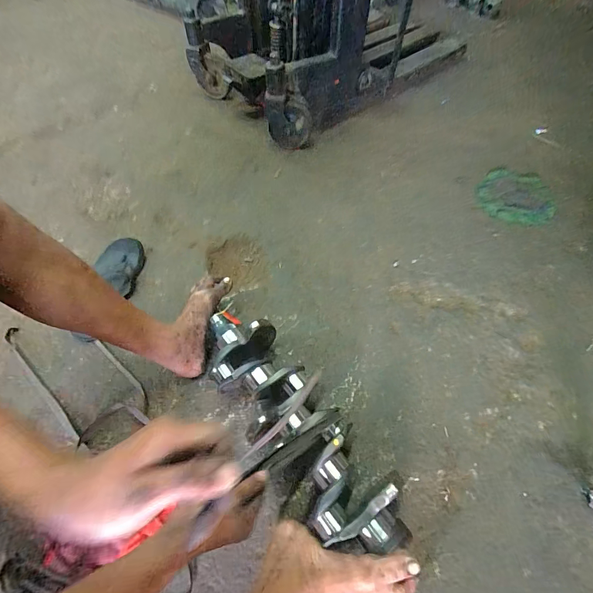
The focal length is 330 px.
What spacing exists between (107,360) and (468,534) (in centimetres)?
78.5

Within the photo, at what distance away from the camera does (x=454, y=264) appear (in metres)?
0.89

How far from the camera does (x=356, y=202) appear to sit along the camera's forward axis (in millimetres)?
1021

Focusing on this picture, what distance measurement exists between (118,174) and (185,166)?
214 millimetres

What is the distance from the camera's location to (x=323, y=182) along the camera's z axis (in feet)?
3.46

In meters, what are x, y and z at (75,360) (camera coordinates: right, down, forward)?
(-0.497, 0.145, 0.746)

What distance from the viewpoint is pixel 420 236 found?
93.4cm

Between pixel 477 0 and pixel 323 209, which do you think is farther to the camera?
pixel 477 0

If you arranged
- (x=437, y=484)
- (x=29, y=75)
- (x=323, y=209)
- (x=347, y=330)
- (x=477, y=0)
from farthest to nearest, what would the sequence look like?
(x=477, y=0)
(x=29, y=75)
(x=323, y=209)
(x=347, y=330)
(x=437, y=484)

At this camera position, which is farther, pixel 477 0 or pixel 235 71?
pixel 477 0

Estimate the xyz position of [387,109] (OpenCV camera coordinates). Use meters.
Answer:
(0.342, -0.700, 1.242)

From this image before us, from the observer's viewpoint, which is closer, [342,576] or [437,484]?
[342,576]

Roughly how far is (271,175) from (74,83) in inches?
37.98

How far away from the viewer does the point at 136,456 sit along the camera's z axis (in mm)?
223

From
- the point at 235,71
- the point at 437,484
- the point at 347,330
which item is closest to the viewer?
the point at 437,484

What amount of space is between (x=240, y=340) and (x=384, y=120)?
1.02 meters

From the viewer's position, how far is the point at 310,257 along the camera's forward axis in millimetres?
889

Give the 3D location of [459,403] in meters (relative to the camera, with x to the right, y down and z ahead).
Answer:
(0.338, 0.222, 0.688)

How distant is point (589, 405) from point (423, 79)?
127.7 centimetres

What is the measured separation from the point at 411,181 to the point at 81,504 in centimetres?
111.6

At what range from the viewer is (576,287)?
33.65 inches

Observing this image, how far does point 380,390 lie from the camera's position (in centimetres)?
70.0

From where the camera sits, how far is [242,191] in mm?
1032
